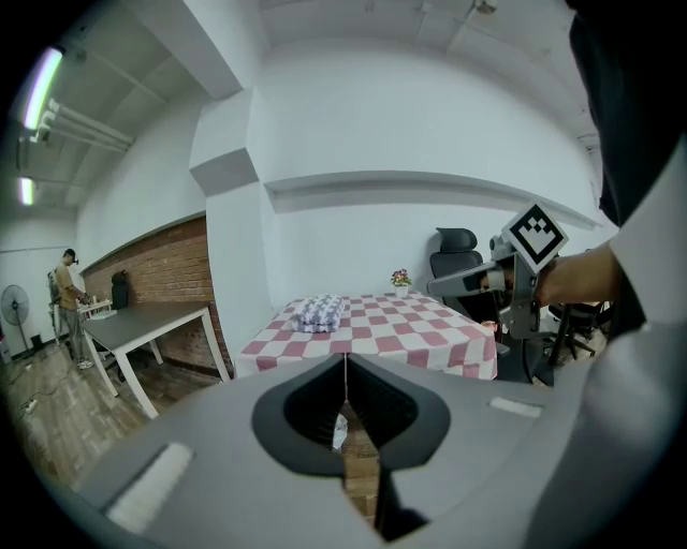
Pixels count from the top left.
Estimate depth: the towel at <319, 312>. I need it in cm. Answer: 56.3
point <246, 143> or point <245, 201> nearer to camera Answer: point <246, 143>
What's the distance to point <312, 129> from the camera position? I need it in cm. Answer: 77.5
